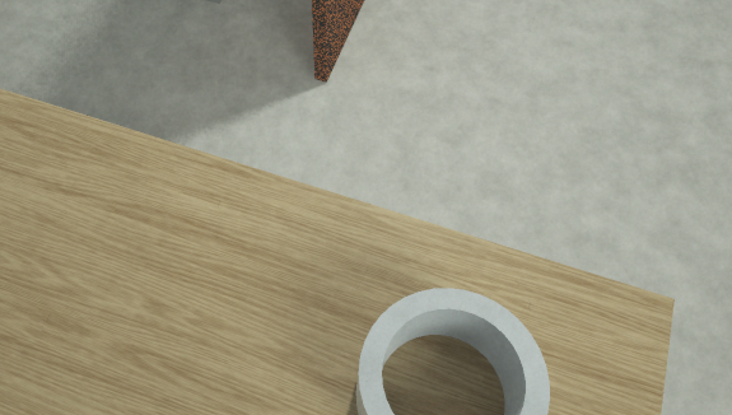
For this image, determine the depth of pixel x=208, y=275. about 0.43 meters
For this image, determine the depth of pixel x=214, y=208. about 0.45 meters
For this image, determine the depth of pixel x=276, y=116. about 1.62 meters
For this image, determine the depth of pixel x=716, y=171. about 1.59 meters
